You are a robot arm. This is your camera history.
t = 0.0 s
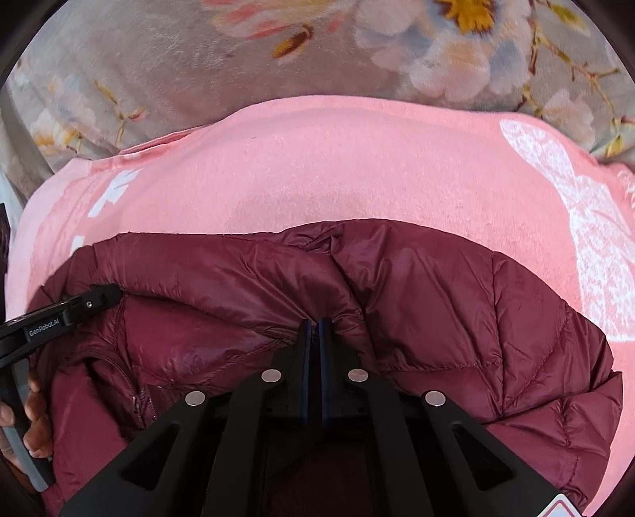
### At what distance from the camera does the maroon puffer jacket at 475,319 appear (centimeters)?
8.5

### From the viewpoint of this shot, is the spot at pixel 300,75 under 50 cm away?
yes

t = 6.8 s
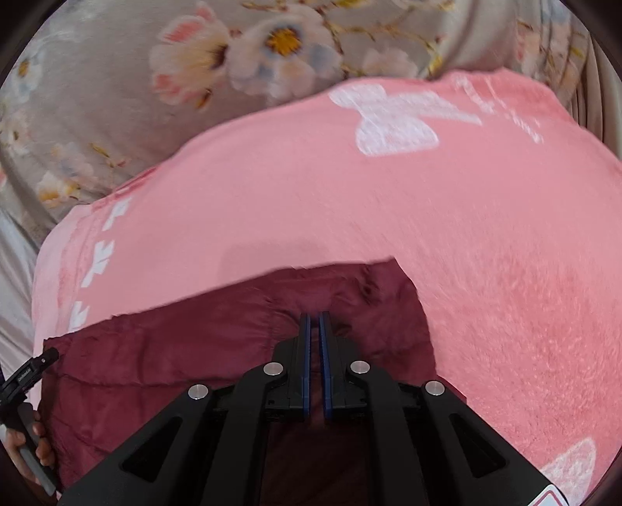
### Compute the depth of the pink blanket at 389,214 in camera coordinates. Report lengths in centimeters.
19.4

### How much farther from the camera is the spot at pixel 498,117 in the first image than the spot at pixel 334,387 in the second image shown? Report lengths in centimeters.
12.9

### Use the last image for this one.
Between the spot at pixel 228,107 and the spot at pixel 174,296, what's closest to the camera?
spot at pixel 174,296

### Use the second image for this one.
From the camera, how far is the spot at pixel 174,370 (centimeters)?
12.3

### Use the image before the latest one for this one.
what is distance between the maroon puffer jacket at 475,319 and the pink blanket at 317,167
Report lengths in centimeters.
14.3

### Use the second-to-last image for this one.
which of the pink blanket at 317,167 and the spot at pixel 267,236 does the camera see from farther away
pink blanket at 317,167

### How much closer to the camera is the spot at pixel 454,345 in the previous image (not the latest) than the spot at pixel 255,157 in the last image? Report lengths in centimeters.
23.5

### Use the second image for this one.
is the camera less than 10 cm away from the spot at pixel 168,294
no

